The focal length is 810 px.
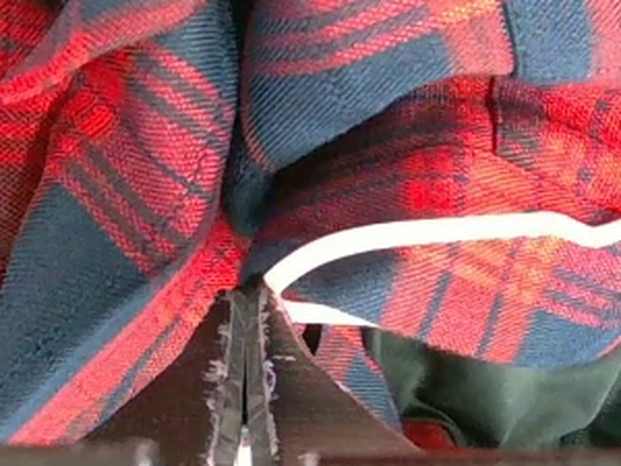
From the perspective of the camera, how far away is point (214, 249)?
175mm

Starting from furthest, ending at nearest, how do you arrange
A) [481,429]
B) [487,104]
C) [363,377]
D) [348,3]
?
[481,429] → [363,377] → [487,104] → [348,3]

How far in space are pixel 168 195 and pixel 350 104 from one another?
0.127 ft

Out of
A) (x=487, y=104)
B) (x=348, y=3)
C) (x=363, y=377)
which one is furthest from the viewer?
(x=363, y=377)

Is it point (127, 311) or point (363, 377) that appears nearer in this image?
point (127, 311)

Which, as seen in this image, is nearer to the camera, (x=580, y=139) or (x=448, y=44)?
(x=448, y=44)

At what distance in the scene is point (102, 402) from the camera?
0.510 ft

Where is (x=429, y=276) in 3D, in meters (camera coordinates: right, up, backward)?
(0.025, -0.009, -0.179)

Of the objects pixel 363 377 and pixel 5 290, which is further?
pixel 363 377

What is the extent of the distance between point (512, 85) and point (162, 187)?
0.081 meters

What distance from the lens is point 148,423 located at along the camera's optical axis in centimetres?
8.6

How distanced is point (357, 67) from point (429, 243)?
45 mm

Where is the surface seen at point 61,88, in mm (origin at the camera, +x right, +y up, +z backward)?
(-50, 29, -155)

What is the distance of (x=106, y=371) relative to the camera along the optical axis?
15.2 cm

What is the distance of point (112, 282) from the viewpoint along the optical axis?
14.7 cm

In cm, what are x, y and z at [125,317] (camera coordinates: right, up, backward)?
(-3.5, -1.5, -14.9)

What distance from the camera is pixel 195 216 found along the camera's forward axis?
0.154 metres

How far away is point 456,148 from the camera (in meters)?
0.176

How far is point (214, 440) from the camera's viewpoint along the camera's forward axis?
82 mm

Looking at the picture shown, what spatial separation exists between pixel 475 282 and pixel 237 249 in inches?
2.10

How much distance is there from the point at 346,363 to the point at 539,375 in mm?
84

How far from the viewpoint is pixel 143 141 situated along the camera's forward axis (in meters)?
0.151

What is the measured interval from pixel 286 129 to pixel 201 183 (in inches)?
0.84
